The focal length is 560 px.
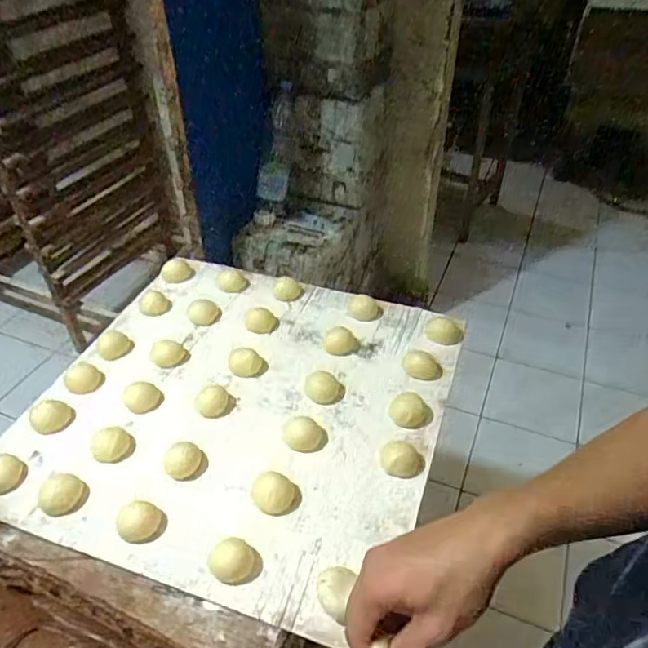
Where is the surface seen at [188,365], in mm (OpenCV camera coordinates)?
(-219, 66, 907)

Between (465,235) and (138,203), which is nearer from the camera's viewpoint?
(138,203)

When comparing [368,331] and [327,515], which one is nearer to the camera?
[327,515]

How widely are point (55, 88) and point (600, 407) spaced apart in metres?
2.245

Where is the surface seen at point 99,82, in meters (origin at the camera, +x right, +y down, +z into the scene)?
(-0.788, -0.845, 1.973)

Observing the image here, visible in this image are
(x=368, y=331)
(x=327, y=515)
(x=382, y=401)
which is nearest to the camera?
(x=327, y=515)

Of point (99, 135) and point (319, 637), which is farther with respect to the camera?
point (99, 135)

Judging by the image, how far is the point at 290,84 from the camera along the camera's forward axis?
1519 millimetres

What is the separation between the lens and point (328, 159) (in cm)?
169.5

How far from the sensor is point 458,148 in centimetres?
265.2

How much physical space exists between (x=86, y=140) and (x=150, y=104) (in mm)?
312

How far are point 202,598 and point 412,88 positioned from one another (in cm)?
153.7

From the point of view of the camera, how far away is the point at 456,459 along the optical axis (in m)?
1.853

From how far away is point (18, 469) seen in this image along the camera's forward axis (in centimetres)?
73.7

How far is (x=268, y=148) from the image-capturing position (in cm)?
166.0

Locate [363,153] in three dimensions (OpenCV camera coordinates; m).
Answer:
(0.121, -0.521, 1.716)

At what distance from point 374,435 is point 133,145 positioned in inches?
75.38

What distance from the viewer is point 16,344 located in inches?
88.41

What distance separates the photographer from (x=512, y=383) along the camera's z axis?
6.927ft

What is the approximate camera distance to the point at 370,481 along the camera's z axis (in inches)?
29.47

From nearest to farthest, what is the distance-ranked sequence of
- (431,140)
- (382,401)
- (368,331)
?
(382,401) < (368,331) < (431,140)

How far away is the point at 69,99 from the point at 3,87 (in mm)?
351

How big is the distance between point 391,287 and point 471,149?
2.484ft
